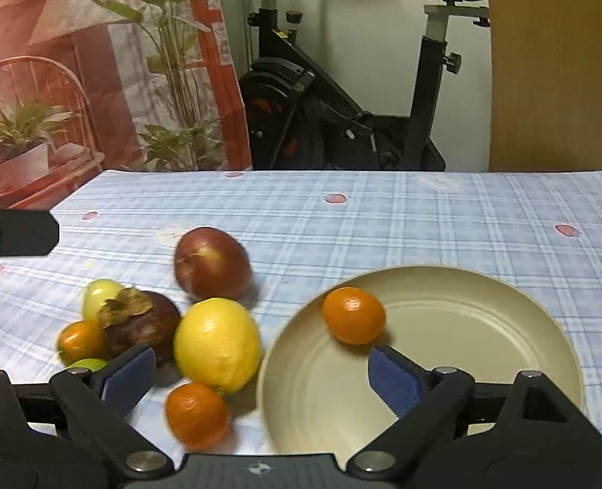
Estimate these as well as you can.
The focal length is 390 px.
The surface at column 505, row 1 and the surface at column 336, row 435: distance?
57.5 cm
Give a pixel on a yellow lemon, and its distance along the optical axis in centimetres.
column 217, row 345, 21.0 cm
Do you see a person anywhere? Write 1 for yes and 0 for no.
0
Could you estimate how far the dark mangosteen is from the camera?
22.7 cm
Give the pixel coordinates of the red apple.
column 212, row 263
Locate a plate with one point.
column 497, row 285
